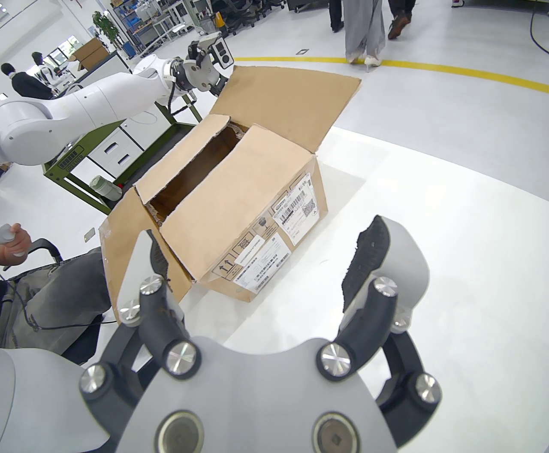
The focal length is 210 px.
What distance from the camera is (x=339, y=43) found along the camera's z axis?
202.2 centimetres

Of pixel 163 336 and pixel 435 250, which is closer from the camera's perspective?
pixel 163 336

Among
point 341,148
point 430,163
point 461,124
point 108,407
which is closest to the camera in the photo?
point 108,407

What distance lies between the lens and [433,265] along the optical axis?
294mm

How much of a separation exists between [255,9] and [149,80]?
462.5 centimetres

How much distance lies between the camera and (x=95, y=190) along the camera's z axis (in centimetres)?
100.7

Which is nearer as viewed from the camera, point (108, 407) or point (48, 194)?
point (108, 407)

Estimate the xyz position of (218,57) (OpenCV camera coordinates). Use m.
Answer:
(-0.111, -0.388, 0.479)

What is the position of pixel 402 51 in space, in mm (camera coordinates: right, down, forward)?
(1172, -1401, 1577)

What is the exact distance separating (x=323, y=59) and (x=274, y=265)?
238.4 cm

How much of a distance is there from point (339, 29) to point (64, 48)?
6.11 m

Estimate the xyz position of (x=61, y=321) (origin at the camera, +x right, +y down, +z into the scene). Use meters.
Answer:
(-0.601, 0.308, 0.560)

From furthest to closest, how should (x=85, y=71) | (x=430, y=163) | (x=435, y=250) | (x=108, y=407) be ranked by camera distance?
(x=85, y=71), (x=430, y=163), (x=435, y=250), (x=108, y=407)

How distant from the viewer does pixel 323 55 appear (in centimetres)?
200.6

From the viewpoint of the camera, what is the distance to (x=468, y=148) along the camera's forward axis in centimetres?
96.8

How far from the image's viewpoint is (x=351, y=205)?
39.8 centimetres

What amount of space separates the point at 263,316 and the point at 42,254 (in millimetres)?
2720

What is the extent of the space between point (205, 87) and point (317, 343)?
54.2 cm

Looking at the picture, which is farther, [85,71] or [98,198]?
[85,71]

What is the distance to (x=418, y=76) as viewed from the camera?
4.471ft

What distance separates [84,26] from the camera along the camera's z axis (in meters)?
4.29

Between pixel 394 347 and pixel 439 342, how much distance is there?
28.7 cm

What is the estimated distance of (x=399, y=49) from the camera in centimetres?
160.5
